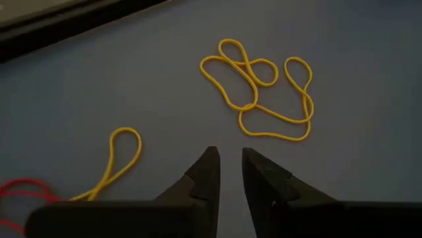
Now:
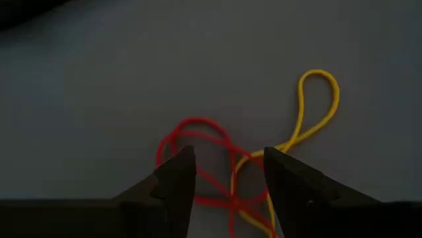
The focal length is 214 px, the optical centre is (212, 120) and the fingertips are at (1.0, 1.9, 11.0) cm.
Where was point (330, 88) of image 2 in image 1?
[136, 140]
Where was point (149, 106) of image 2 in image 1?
out of view
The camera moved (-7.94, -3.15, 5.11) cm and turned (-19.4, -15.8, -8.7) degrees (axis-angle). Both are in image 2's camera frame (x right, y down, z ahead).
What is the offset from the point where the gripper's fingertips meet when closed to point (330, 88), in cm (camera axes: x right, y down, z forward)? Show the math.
Same point in image 1: (136, 140)
Lens distortion: small
Without the rotation = (136, 140) rotated by (19.4, 15.8, 8.7) degrees = (200, 60)
Parallax in x = 200 - 330 = -130 px
Pixels from centre = 200 - 212 = -12 px
Depth = (focal length * move right - pixels from centre * move ahead) / parallax = (214 * (-7.94) - (-12) * 5.11) / (-130) = (-1699.16 - (-61.32)) / (-130) = -1637.84 / (-130) = 12.6 cm
Right of the camera = (x - centre x) * depth / focal length = (330 - 212) * 12.6 / 214 = 6.9 cm
Down from the camera = (y - centre y) * depth / focal length = (88 - 120) * 12.6 / 214 = -1.9 cm
Offset = (right, down, depth) - fingertips = (6.9, -1.9, 12.6) - (1.0, 1.9, 11.0) = (5.9, -3.8, 1.6) cm
Would the fingertips close on that exact spot? no
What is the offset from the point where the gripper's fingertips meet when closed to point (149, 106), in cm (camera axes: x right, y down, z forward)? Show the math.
Same point in image 1: out of view, so can't triangulate
Estimated depth: about 12.5 cm
Right of the camera = (x - centre x) * depth / focal length = (149 - 212) * 12.5 / 214 = -3.7 cm
Down from the camera = (y - centre y) * depth / focal length = (106 - 120) * 12.5 / 214 = -0.8 cm
Offset = (right, down, depth) - fingertips = (-3.7, -0.8, 12.5) - (1.0, 1.9, 11.0) = (-4.7, -2.7, 1.5) cm
Would the fingertips close on that exact spot? no
